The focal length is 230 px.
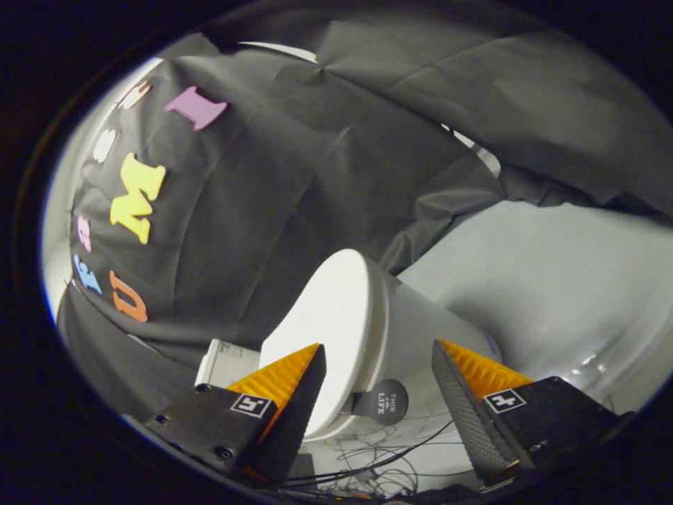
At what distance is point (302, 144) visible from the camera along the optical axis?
79.8cm

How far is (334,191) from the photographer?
906 mm

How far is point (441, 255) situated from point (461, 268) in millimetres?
147

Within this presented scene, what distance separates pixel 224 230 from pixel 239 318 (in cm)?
53.4

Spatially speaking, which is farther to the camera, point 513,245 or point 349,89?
point 349,89

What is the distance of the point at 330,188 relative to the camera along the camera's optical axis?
0.90 metres

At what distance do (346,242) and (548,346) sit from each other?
883mm

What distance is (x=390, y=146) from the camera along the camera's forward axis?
29.34 inches

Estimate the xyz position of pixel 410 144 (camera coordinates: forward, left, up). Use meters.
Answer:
(0.716, -0.254, 0.463)

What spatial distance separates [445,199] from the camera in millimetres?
800

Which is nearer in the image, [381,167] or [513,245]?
[513,245]

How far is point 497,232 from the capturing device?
0.60 m

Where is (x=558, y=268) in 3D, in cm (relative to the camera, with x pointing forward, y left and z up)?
(32.9, -50.5, -4.1)

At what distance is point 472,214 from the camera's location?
0.78 m

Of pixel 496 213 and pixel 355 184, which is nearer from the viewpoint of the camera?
pixel 496 213

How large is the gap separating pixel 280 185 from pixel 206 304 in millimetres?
774

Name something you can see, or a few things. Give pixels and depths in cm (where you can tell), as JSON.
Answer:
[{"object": "dark cloth wall", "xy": [290, 190], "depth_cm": 87.7}, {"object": "plain white wall", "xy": [556, 280], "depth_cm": 32.0}, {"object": "toilet lid", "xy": [331, 330]}]

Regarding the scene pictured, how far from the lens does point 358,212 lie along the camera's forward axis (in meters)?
0.95
